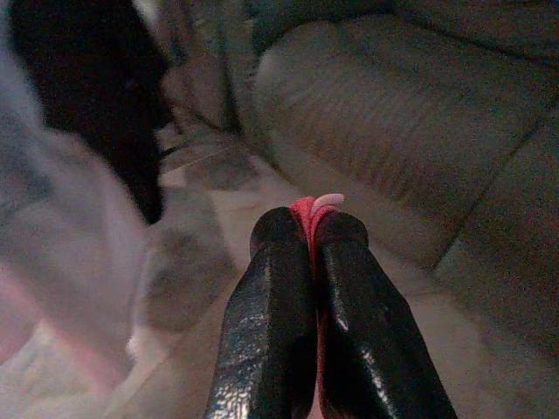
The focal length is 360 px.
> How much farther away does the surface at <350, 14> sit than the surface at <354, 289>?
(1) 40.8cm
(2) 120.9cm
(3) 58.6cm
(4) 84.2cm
(4) 84.2cm
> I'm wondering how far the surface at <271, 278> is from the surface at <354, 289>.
1.5cm
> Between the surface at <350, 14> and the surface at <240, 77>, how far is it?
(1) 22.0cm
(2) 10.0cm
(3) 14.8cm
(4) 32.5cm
(4) 32.5cm
